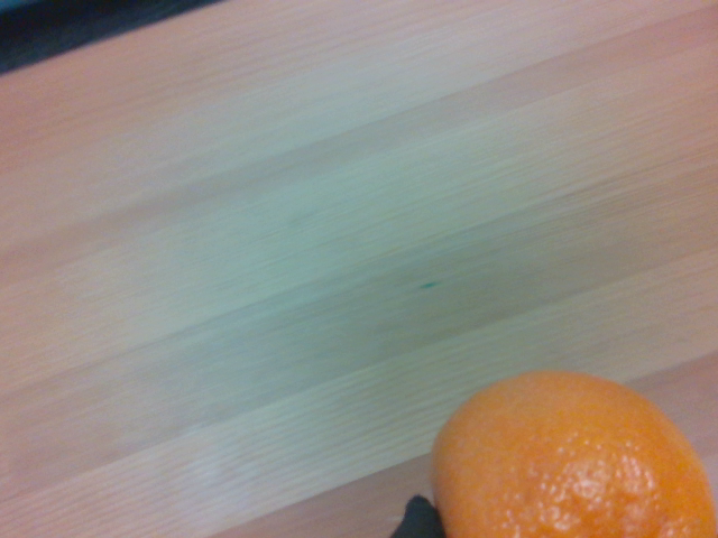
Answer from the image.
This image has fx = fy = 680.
Measured from the camera, the point at (x=302, y=36) is 31.6 cm away.
Measured from the camera, the point at (x=478, y=368) is 29.8 cm away.
Measured from the camera, the point at (x=508, y=64) is 31.4 cm away.
Measured from the camera, the point at (x=116, y=156) is 30.4 cm away.
Measured from the camera, the point at (x=291, y=35) is 31.6 cm away.
Measured from the camera, the point at (x=258, y=396) is 29.4 cm away.
